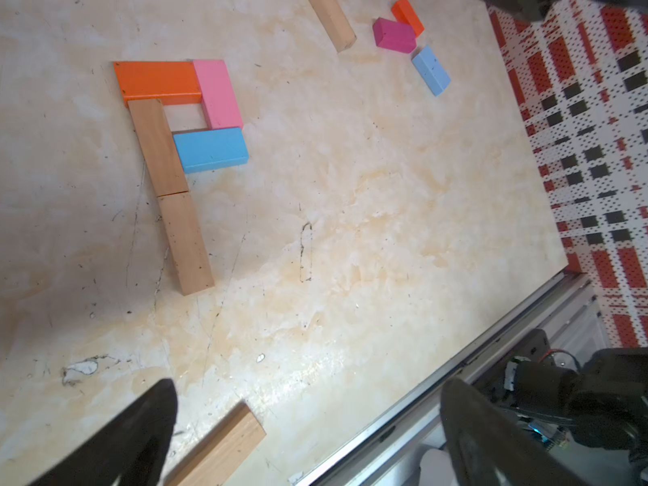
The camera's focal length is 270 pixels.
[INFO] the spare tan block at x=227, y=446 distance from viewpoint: 20.6 cm
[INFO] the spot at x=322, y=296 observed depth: 27.6 cm
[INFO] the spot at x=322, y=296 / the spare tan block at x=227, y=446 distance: 13.9 cm
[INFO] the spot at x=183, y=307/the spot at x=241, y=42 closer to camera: the spot at x=183, y=307
